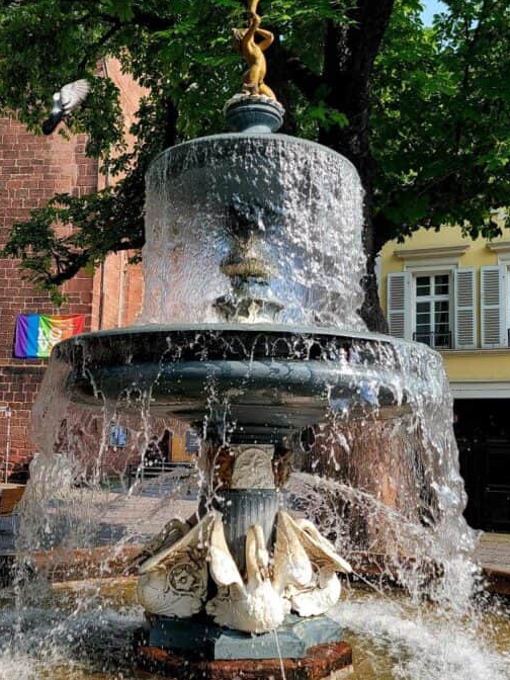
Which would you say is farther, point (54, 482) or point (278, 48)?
point (278, 48)

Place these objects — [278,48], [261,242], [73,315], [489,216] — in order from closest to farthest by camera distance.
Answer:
1. [261,242]
2. [278,48]
3. [489,216]
4. [73,315]

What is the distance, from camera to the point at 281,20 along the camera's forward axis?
8.34 metres

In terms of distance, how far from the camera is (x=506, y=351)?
1938 centimetres

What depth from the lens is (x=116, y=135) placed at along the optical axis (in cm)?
1382

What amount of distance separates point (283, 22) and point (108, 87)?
5.40m

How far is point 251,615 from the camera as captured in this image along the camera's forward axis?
438cm

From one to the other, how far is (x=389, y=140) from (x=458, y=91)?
108cm

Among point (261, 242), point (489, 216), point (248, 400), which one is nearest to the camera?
point (248, 400)

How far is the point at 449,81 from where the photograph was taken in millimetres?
10082

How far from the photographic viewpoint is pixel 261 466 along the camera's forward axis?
4912mm

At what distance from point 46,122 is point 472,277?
11.9 metres

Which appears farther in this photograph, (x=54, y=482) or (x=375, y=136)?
(x=375, y=136)

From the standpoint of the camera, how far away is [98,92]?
1327cm

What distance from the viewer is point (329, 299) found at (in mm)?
7340

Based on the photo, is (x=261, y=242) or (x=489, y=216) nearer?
(x=261, y=242)

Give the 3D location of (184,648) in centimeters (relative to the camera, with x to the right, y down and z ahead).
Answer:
(-40, 177, 448)

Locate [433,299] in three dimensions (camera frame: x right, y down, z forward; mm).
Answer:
(4637, -1054, 20749)

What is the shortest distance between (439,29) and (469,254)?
9418 mm

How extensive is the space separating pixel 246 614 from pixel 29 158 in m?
24.7

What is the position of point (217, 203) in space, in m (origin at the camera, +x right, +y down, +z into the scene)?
(-0.24, -0.86, 5.07)

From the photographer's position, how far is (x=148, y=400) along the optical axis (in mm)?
4265

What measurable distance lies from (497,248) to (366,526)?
12637 millimetres
